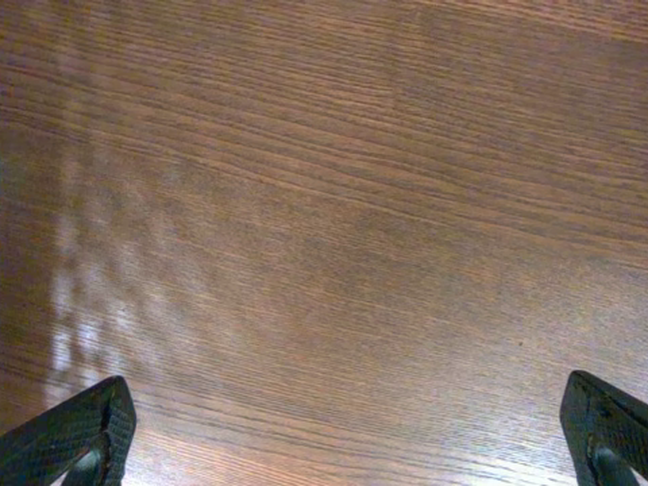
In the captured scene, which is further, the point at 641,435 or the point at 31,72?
the point at 31,72

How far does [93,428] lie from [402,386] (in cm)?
20.1

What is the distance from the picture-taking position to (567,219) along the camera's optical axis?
22.0cm

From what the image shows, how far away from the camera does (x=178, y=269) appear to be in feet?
0.883

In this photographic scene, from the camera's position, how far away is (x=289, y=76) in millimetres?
236

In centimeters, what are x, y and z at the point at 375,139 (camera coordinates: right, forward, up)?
(2.8, 23.3, 5.5)

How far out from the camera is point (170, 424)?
291 millimetres

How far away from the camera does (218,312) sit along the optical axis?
0.884 ft

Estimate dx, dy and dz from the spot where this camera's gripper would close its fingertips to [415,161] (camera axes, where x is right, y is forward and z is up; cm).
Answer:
(4.4, 13.6, 7.7)

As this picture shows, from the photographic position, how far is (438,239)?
0.773ft

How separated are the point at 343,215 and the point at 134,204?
0.413ft

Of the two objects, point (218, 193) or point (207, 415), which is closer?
point (218, 193)

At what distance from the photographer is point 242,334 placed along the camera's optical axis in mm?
269

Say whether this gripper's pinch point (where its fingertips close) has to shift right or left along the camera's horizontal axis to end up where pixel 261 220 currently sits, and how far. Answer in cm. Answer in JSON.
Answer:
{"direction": "left", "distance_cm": 4.0}

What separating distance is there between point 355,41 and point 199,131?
0.099m

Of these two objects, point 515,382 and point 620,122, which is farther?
point 515,382

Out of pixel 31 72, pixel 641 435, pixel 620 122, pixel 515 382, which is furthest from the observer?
pixel 31 72

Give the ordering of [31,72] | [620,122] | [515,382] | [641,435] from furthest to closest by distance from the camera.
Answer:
[31,72]
[515,382]
[620,122]
[641,435]

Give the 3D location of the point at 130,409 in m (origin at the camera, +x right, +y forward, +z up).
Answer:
(-0.042, 0.097, -0.036)

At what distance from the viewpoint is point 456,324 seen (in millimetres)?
242

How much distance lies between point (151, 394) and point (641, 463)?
283mm

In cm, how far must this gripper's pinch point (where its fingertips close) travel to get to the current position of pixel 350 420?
18.7

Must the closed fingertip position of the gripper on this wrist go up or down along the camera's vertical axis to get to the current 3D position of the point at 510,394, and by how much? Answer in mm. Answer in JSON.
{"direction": "down", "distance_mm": 53}

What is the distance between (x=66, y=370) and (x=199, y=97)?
7.90 inches

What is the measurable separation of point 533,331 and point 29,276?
311 millimetres

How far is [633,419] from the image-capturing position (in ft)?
0.230

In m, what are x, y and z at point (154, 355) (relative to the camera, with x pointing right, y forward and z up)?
(-0.107, 0.284, -0.071)
